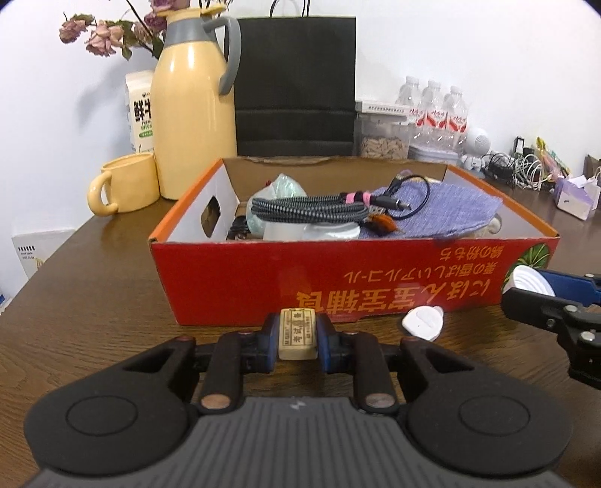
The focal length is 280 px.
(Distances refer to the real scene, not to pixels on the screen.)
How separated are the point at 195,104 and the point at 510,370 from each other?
46.7 cm

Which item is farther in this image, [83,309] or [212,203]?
[212,203]

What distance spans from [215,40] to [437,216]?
40.4cm

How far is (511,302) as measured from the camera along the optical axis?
0.129 metres

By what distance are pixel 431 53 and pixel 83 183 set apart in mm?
1004

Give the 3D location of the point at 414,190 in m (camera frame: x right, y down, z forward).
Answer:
(0.108, -0.057, 0.244)

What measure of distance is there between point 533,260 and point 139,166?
503 millimetres

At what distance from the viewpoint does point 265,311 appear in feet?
0.600

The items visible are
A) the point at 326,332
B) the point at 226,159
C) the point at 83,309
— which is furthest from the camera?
the point at 226,159

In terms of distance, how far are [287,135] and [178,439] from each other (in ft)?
1.766

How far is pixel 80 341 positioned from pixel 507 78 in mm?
1029

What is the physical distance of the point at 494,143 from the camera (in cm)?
63.4

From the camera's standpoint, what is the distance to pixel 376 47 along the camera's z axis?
51.4cm

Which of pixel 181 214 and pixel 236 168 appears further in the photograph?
pixel 236 168

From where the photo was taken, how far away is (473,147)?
588 millimetres

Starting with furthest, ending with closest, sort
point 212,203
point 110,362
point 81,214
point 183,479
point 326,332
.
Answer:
point 81,214 → point 212,203 → point 110,362 → point 326,332 → point 183,479

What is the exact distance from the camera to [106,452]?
1.35 inches

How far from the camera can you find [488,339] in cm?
17.2

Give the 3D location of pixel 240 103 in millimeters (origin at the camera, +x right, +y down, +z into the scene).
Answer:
(-112, -286, 483)

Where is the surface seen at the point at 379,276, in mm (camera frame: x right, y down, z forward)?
(51, 16, 171)

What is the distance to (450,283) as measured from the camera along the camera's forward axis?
181 mm

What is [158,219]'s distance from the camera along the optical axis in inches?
14.12

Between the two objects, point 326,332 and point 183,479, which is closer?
point 183,479
